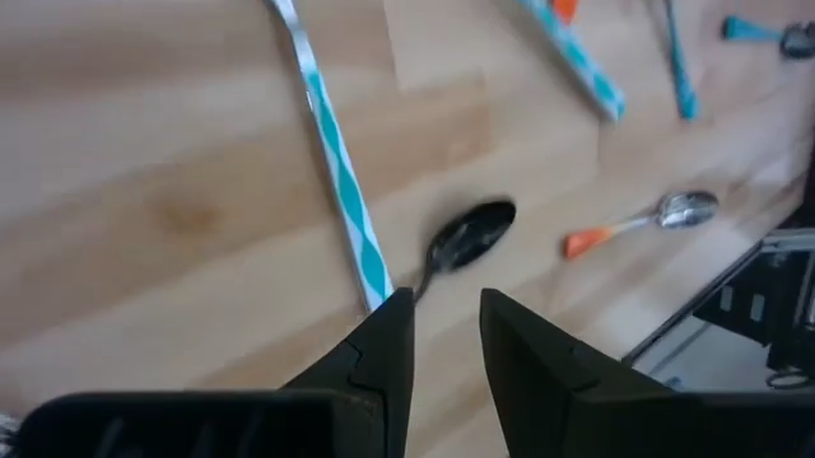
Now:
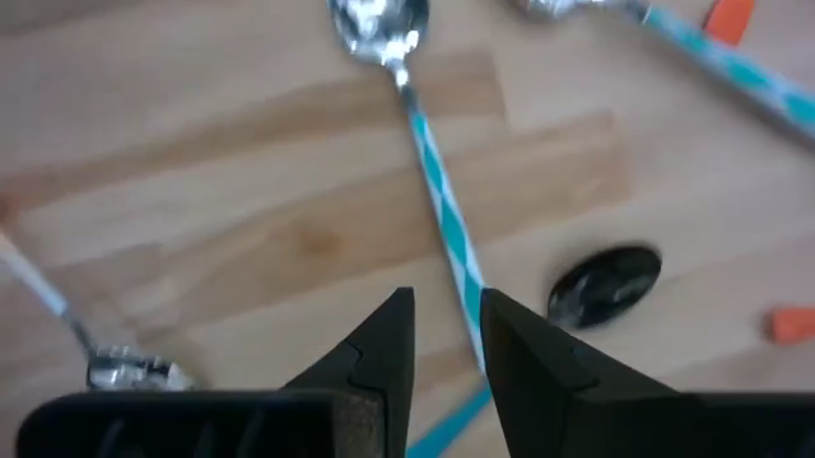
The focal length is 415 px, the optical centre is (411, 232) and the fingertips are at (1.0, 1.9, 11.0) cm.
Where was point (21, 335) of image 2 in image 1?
out of view
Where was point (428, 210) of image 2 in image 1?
[320, 174]
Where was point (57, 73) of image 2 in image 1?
out of view
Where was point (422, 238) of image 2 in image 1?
[312, 204]
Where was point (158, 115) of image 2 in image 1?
out of view
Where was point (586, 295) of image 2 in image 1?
[462, 243]
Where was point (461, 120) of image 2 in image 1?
[352, 71]
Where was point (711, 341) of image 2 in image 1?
[532, 264]
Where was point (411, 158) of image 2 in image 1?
[297, 112]
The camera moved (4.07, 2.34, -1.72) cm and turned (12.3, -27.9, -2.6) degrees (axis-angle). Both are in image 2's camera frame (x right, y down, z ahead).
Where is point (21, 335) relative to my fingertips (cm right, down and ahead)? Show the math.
Same point in image 1: out of view, so can't triangulate
Depth by eye: about 17.9 cm
Right of the camera: about -17.1 cm
Down from the camera: about 4.5 cm
Offset = (right, down, depth) - fingertips = (-17.1, 4.5, 17.9) - (1.0, 1.9, 11.0) = (-18.1, 2.6, 6.9) cm
Between the fingers? no
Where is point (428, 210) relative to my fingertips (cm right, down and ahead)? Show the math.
Same point in image 1: (320, 174)
Lens distortion: small
Without the rotation = (320, 174) rotated by (-12.3, 27.9, 2.6) degrees = (528, 266)
Parallax in x = 528 - 428 = 100 px
Pixels from centre = 528 - 411 = 117 px
Depth = (focal length * move right - pixels from centre * move ahead) / parallax = (415 * 4.07 - 117 * (-1.72)) / 100 = (1689.05 - (-201.24)) / 100 = 1890.29 / 100 = 18.9 cm
Right of the camera = (x - centre x) * depth / focal length = (428 - 411) * 18.9 / 415 = 0.8 cm
Down from the camera = (y - centre y) * depth / focal length = (210 - 232) * 18.9 / 415 = -1.0 cm
Offset = (right, down, depth) - fingertips = (0.8, -1.0, 18.9) - (1.0, 1.9, 11.0) = (-0.2, -2.9, 7.9) cm
Between the fingers? no
